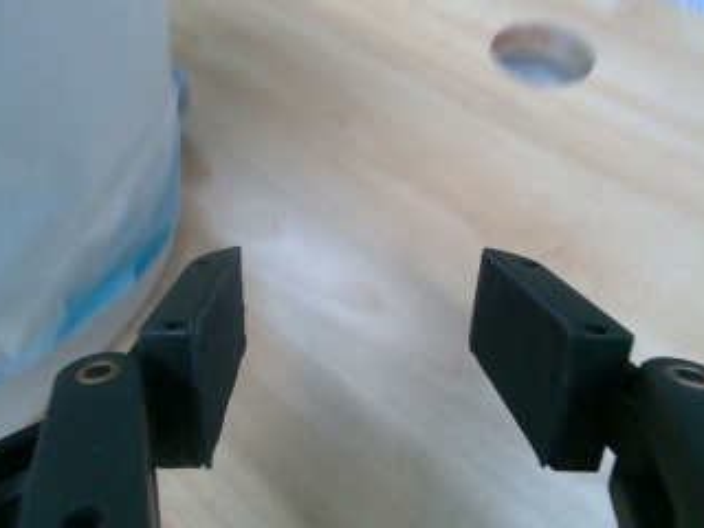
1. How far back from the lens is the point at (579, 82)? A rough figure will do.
Around 0.24 m
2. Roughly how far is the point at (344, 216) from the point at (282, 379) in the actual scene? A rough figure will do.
Around 0.07 m
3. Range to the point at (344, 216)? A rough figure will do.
Around 0.19 m
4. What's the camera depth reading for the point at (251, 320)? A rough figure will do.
Around 0.17 m
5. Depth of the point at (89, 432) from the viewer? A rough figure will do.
Around 0.05 m
